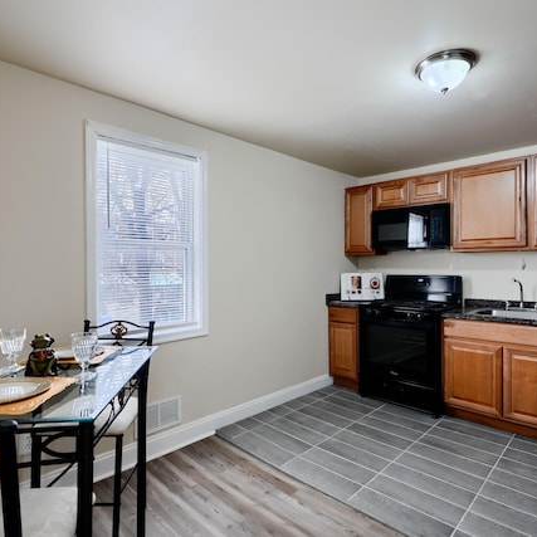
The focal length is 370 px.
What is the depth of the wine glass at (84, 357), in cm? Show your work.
Edge pixels: (84, 331), (86, 381)
True size ≈ 20.8 cm
Size in the image = √((86 − 84)² + (381 − 331)²) = 50 px
Distance from the camera = focal length × true size ÷ size in the image = 370 × 20.8 ÷ 50 = 153.9 cm
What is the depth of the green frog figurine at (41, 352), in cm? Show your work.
Edge pixels: (41, 334), (41, 377)
True size ≈ 17.3 cm
Size in the image = 377 − 334 = 43 px
Distance from the camera = focal length × true size ÷ size in the image = 370 × 17.3 ÷ 43 = 148.9 cm
